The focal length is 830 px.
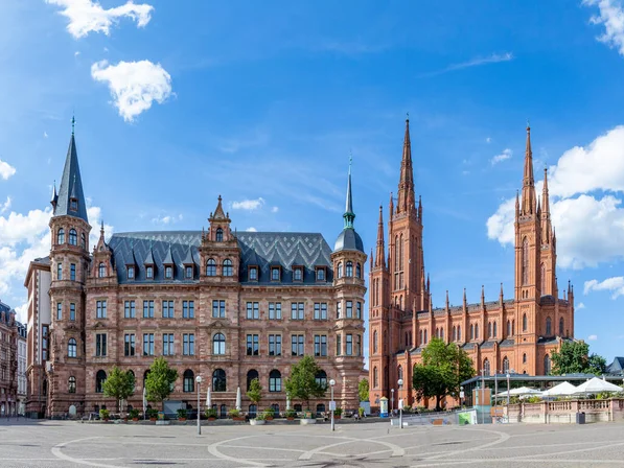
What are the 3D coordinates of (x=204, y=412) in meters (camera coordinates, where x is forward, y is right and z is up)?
(76.75, -9.93, -16.45)

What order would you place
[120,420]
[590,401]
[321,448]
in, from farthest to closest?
[120,420] > [590,401] > [321,448]

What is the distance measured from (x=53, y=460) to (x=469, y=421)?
37.4 m

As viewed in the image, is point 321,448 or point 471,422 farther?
point 471,422

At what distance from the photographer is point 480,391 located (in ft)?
252

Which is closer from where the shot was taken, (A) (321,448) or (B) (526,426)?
(A) (321,448)

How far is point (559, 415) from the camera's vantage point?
54207 mm

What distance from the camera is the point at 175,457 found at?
33.3m

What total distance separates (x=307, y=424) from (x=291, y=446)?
3015 cm

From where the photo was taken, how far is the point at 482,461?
94.0ft

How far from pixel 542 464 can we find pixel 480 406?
4275 cm

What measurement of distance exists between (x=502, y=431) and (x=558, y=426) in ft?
15.5

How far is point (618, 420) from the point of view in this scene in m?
50.7

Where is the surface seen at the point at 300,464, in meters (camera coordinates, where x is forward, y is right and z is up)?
(29.73, -0.41, -8.24)

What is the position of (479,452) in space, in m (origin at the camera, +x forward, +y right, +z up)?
(32.28, 6.49, -8.50)

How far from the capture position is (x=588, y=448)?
31633mm

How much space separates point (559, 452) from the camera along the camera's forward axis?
3063cm

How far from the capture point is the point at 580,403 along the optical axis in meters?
52.8

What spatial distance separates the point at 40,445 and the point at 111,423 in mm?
31321

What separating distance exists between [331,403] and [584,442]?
986 inches

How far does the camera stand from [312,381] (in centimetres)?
7756

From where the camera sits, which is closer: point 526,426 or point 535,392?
point 526,426

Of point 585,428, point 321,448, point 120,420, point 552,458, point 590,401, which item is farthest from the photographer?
point 120,420
